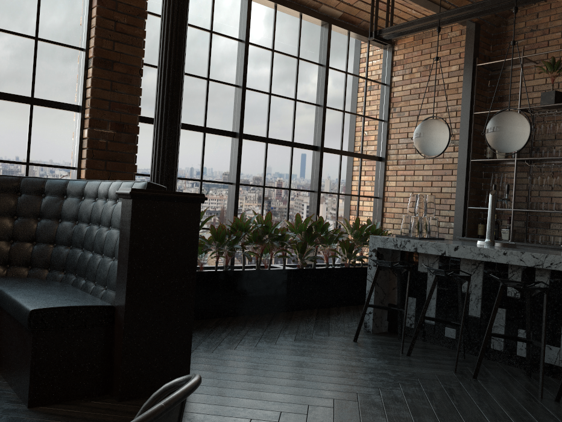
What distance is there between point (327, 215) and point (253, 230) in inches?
64.1

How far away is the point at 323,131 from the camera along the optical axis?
662 centimetres

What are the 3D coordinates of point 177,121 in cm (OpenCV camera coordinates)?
(-77, -67, 397)

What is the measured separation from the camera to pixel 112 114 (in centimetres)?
480

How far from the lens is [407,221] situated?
503 cm

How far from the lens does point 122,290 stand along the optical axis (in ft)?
9.57

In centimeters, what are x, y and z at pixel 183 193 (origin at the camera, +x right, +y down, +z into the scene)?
(-56, -10, 306)

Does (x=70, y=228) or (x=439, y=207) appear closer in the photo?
(x=70, y=228)

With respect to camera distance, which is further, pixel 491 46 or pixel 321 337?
pixel 491 46

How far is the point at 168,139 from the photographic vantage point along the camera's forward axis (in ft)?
12.9

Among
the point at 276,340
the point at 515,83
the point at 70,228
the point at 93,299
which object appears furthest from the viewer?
the point at 515,83

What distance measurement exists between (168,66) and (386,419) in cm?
279

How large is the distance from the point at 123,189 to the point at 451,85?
4.98m

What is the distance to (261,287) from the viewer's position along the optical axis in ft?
18.0

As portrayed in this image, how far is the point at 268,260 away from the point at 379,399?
10.5 ft

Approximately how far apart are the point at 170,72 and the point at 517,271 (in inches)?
119

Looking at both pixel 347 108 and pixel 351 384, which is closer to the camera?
pixel 351 384

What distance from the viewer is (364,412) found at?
9.77 feet

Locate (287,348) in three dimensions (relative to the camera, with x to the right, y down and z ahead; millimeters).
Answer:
(50, 1083, 4247)

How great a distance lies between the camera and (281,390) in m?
3.25

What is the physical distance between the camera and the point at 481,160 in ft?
20.8

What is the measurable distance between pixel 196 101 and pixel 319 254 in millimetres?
2494

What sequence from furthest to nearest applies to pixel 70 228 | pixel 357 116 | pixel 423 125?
pixel 357 116 > pixel 423 125 > pixel 70 228
